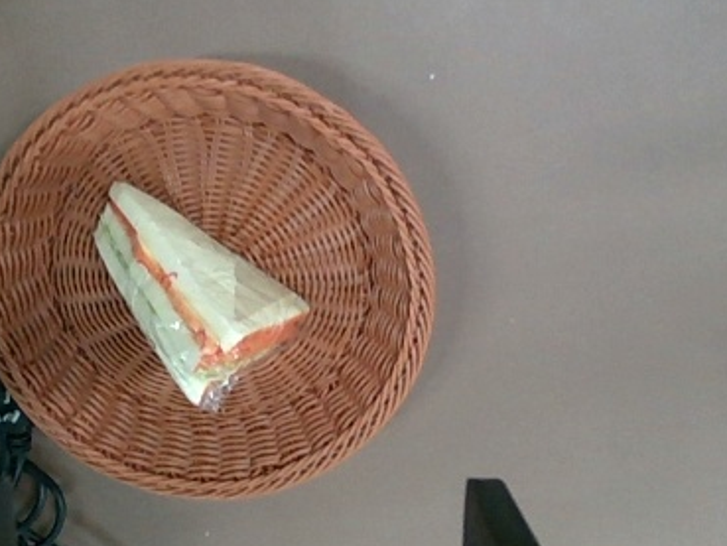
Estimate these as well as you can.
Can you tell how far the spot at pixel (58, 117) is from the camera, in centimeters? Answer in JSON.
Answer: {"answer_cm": 43.6}
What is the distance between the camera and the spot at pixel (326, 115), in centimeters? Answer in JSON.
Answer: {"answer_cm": 44.4}
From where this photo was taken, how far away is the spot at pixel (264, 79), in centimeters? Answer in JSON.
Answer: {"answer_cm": 43.6}
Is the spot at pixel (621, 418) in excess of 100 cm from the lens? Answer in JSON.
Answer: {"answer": false}
